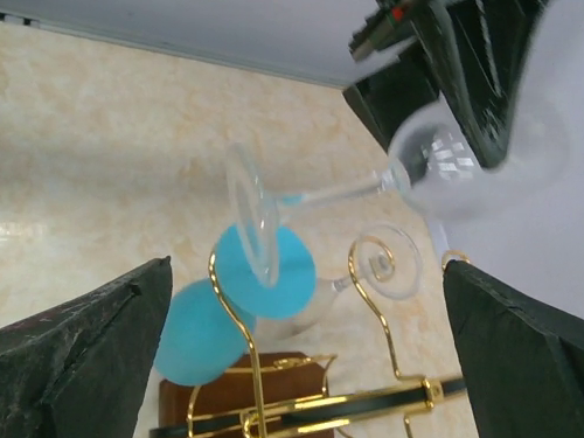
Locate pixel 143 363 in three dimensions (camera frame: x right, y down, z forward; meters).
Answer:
(-0.041, 0.040, 0.129)

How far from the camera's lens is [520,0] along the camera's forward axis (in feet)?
0.690

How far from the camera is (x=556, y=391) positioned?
0.080 m

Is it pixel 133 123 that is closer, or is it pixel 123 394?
pixel 123 394

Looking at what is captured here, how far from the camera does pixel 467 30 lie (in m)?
0.209

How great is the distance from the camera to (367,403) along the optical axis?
0.314m

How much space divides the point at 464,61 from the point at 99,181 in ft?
1.619

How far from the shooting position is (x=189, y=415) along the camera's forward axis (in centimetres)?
43.6

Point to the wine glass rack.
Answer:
[297, 423]

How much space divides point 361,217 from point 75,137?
44.3cm

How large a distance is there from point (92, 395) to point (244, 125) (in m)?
0.657

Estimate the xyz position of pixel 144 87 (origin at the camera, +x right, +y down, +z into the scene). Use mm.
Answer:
(-214, -192, 669)

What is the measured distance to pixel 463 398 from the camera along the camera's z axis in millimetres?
721

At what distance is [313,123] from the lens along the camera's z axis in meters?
0.808

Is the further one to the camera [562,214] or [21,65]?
[562,214]

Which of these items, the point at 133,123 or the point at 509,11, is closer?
the point at 509,11

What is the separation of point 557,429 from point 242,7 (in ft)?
2.529

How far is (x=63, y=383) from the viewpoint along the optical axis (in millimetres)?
89
